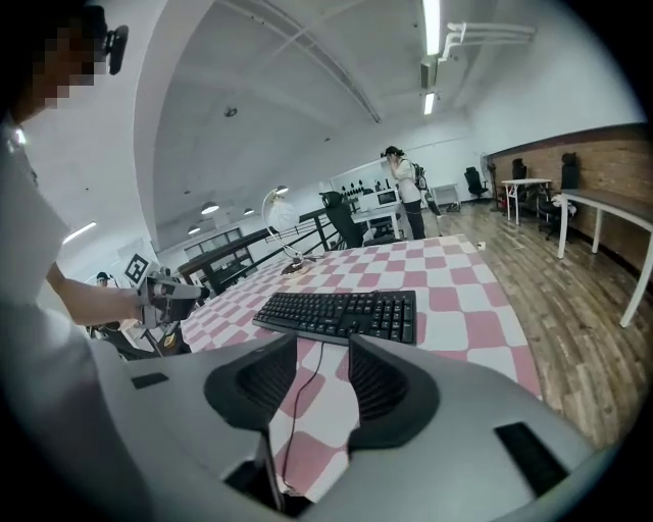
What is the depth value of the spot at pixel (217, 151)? 3081 mm
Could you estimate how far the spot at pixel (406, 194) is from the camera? 2036 mm
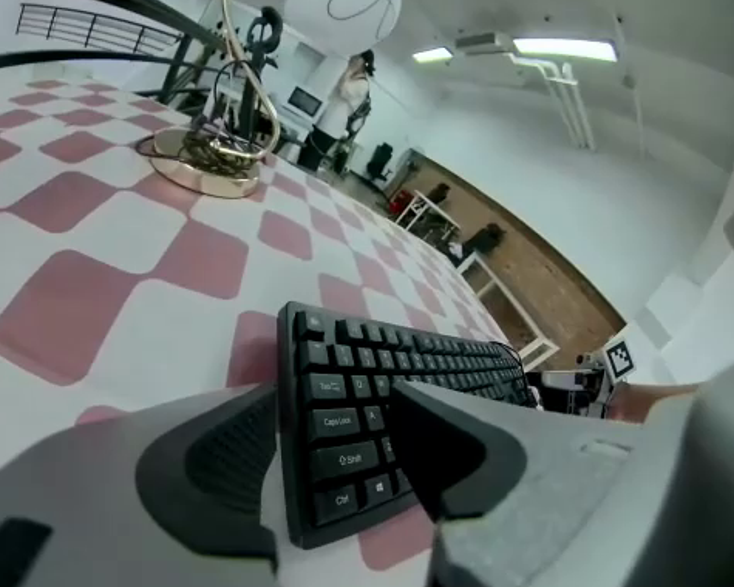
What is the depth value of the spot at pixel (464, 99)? 4077 mm
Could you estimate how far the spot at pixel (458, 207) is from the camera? 3884 mm
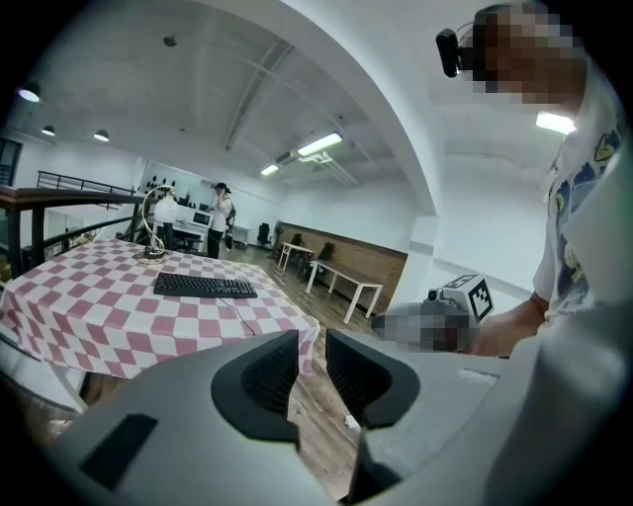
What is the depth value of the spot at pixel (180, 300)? 426 mm
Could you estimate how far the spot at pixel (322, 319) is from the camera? 2219 mm
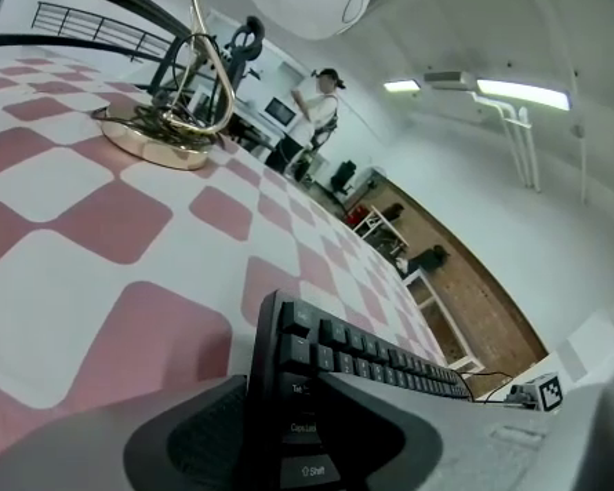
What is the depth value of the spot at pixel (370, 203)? 5131 mm
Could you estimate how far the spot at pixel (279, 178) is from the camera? 510 mm
